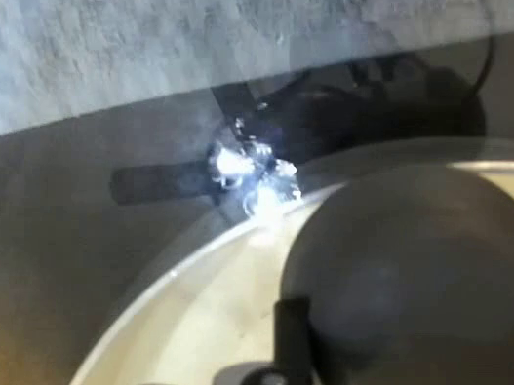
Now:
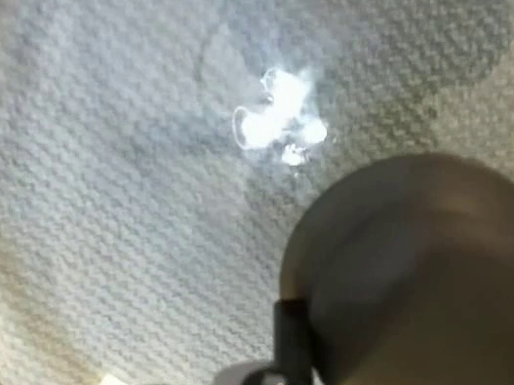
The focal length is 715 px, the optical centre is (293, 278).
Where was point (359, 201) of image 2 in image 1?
moved
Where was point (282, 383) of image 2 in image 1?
on the gripper
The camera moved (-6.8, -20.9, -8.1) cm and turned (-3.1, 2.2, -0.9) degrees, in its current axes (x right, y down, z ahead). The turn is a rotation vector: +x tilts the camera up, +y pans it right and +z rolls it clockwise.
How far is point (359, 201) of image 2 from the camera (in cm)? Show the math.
Match in image 1: it moved, so can't triangulate
Depth by eye ≈ 16.0 cm
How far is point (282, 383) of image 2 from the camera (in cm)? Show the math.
Match in image 1: it moves with the camera, so can't triangulate
Depth by eye ≈ 12.5 cm
